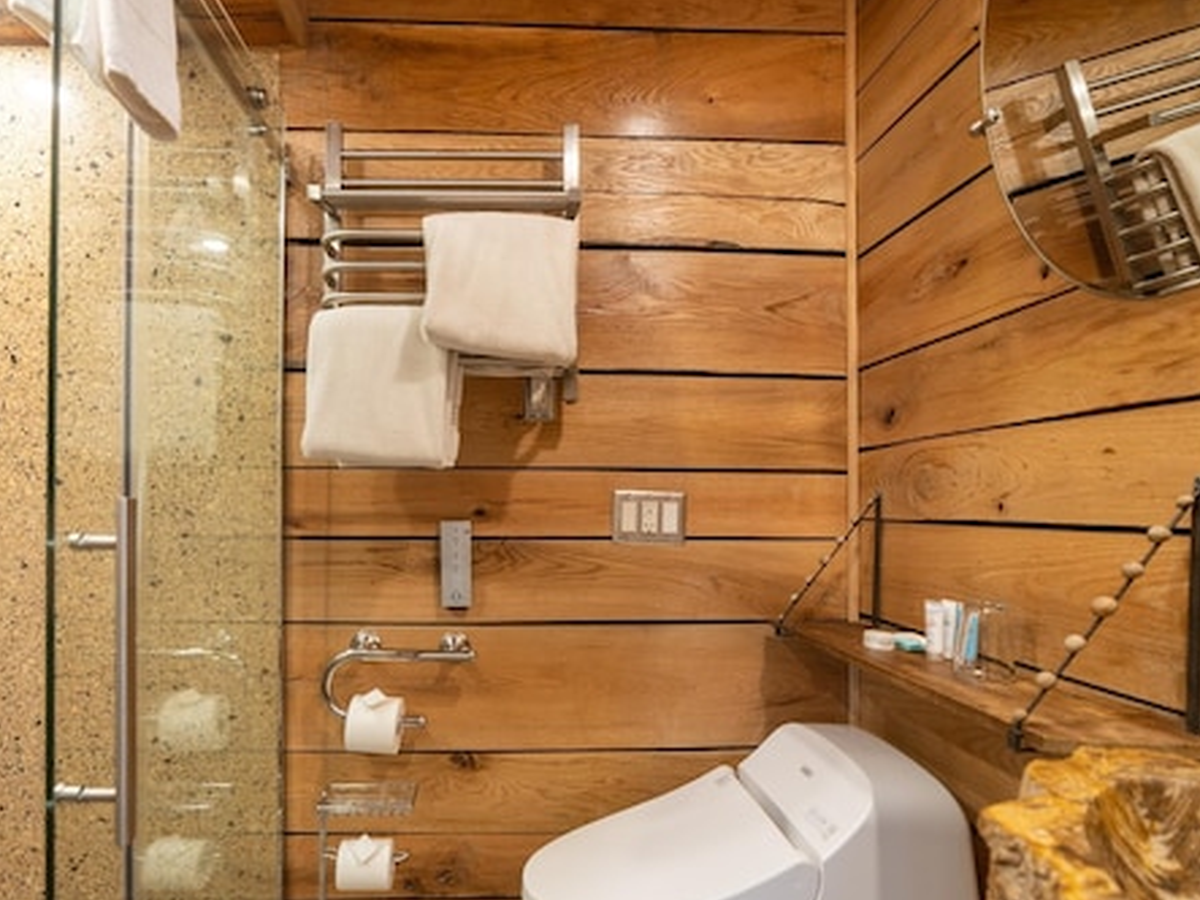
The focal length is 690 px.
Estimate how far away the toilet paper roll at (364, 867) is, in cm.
132.2
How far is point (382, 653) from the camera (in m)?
1.450
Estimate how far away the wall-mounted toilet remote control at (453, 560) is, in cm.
146.4
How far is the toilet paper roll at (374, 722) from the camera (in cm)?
133.0
